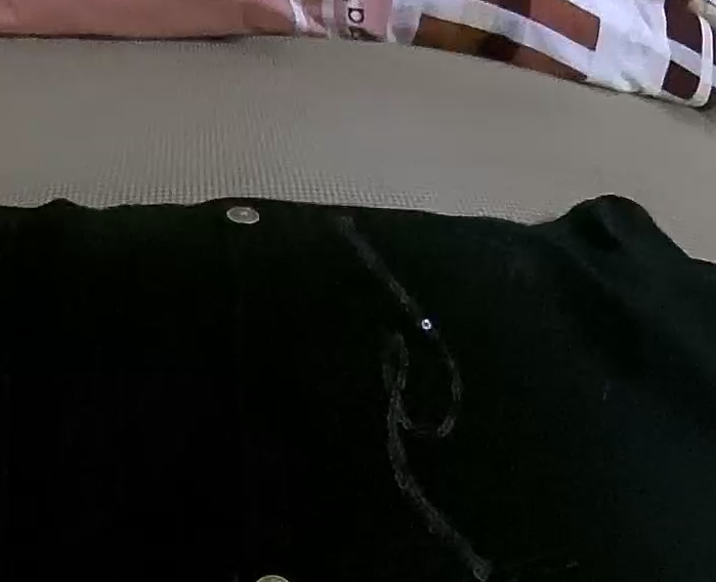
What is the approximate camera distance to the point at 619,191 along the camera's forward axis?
1.221 feet

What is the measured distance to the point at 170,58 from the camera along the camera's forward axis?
412mm

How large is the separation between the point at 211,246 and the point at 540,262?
123 millimetres

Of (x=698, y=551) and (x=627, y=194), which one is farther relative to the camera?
(x=627, y=194)

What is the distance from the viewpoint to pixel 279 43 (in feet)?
1.461

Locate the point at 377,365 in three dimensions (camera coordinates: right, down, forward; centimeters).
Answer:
(0.5, 2.0, 17.7)

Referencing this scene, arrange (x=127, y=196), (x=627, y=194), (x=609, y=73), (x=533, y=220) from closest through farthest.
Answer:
1. (x=127, y=196)
2. (x=533, y=220)
3. (x=627, y=194)
4. (x=609, y=73)

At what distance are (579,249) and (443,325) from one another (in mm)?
99

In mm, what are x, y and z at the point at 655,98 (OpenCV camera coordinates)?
(308, -207, 574)

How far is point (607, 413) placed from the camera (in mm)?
192

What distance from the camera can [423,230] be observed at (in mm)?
229

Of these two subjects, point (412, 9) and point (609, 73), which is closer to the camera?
point (412, 9)

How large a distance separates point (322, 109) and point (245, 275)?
0.705ft

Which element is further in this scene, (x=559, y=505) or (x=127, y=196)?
(x=127, y=196)

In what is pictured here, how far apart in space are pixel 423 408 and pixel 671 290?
14.8cm

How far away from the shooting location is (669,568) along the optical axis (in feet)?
0.508

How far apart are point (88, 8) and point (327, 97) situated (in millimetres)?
210

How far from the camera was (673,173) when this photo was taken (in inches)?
16.92

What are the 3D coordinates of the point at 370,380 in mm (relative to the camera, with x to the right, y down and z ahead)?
(3, 24, 172)

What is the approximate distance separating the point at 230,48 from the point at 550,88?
24.6 centimetres

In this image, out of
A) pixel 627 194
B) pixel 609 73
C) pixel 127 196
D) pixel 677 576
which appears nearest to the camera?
pixel 677 576

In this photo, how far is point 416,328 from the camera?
0.628ft

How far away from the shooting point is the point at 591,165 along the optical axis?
0.389 m
